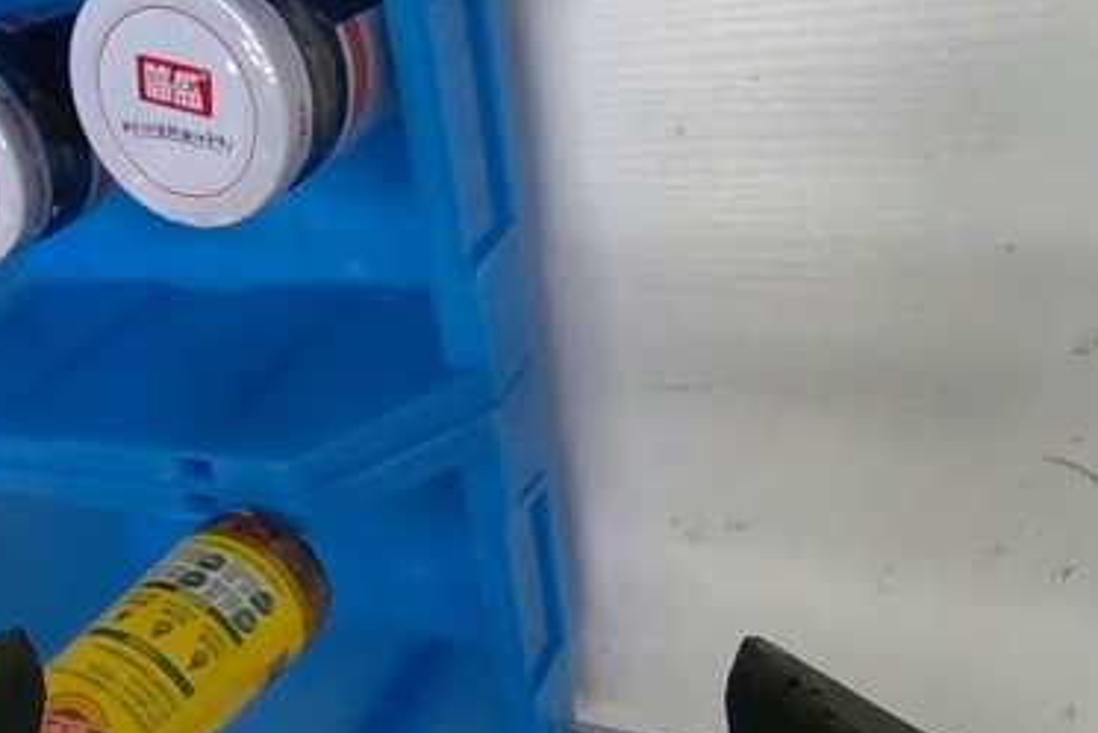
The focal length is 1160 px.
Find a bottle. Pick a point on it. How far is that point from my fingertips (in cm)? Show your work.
Where the fingertips would meet: at (381, 658), depth: about 14.9 cm
Bottle: at (231, 63), depth: about 25.7 cm
Ahead = object depth - fingertip depth = 25.7 - 14.9 = 10.8 cm
Right of the fingertips: about -3.8 cm
Down from the fingertips: about -12.1 cm
Straight-line distance = sqrt(ahead^2 + right^2 + down^2) = sqrt(10.8^2 + (-3.8)^2 + (-12.1)^2) = 16.7 cm
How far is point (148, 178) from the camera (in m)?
0.285
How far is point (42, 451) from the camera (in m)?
0.340
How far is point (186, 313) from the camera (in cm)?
40.2
